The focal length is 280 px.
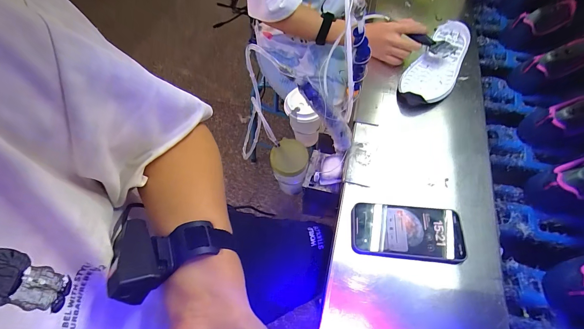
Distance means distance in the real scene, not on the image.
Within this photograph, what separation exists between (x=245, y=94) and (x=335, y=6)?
98.0 cm

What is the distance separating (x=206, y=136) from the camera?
0.344 m

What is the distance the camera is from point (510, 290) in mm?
428

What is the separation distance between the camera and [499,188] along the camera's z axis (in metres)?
0.511

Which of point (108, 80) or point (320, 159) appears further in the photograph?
point (320, 159)

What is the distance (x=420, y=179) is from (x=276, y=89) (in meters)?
0.554

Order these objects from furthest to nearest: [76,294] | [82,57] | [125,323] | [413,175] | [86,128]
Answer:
1. [413,175]
2. [125,323]
3. [76,294]
4. [86,128]
5. [82,57]

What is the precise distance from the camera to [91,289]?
0.230 m

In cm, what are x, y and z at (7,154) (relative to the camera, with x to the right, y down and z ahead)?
(-15.3, -0.6, 14.8)

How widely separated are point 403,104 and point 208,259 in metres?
0.490

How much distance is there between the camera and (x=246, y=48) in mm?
449

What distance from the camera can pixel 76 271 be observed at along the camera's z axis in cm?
21.8

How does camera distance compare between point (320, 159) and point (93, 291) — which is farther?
point (320, 159)

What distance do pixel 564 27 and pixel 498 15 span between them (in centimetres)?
17.8

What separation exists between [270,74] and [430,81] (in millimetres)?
459

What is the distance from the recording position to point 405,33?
0.590 meters

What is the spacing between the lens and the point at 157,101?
0.247 m

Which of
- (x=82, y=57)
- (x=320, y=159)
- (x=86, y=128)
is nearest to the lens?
(x=82, y=57)

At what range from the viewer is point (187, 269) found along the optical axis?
0.243 m

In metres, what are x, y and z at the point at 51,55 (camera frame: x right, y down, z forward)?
(-0.138, -0.063, 0.158)

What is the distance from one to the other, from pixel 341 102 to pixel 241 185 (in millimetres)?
725

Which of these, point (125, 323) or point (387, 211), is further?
point (387, 211)

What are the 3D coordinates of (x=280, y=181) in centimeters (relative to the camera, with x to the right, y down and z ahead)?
(-2.4, 3.6, 58.5)
